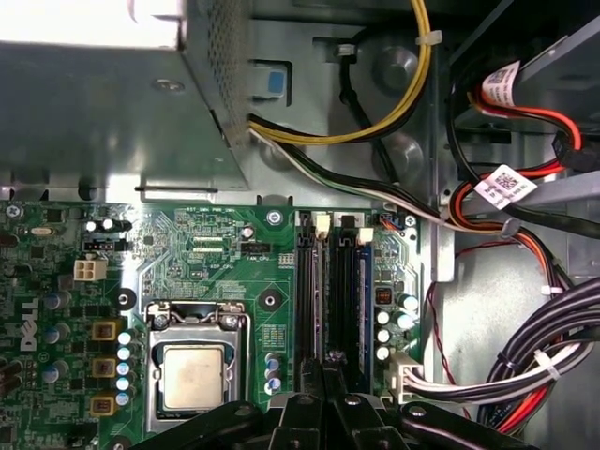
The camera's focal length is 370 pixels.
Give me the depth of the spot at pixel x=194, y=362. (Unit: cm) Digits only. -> 18.6
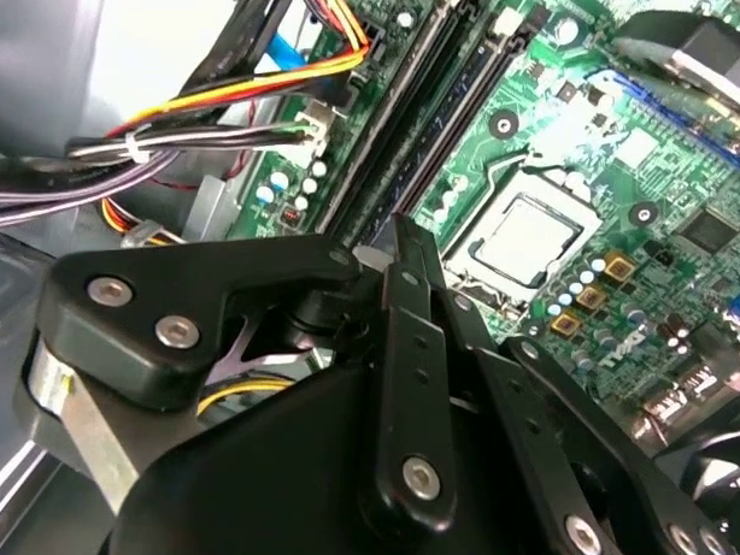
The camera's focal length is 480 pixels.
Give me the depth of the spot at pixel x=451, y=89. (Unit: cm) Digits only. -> 18.2
